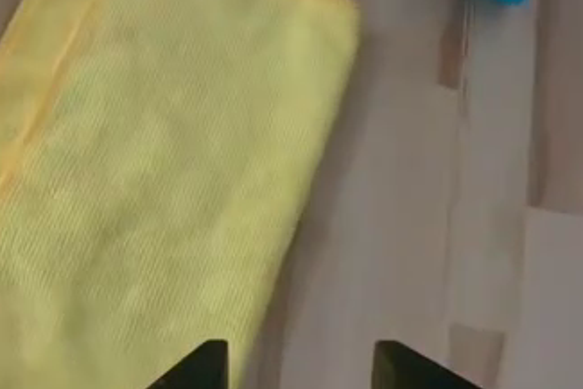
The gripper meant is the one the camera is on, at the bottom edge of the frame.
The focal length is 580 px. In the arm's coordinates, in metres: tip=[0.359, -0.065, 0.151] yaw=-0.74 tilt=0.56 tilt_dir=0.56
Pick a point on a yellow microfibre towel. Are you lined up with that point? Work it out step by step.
Yellow microfibre towel: pixel (92, 251)
Spot straight below the gripper: (222, 377)
Error right in the picture ≈ -0.060 m
Error up in the picture ≈ 0.056 m
Picture right, in the arm's axes = (cos(yaw), sin(yaw)) = (cos(-0.74), sin(-0.74)) = (0.738, -0.674)
Picture up, in the arm's axes = (-sin(yaw), cos(yaw)) = (0.674, 0.738)
Move = error right × picture right + error up × picture up = -0.060 × (0.738, -0.674) + 0.056 × (0.674, 0.738) = (-0.007, 0.082) m
Target = tip + move = (0.359, -0.065) + (-0.007, 0.082) = (0.352, 0.017) m
Distance to move = √((-0.007)² + 0.082²) = 0.082 m
Lined up (within 0.02 m)? 0.082 ≥ 0.02, so no
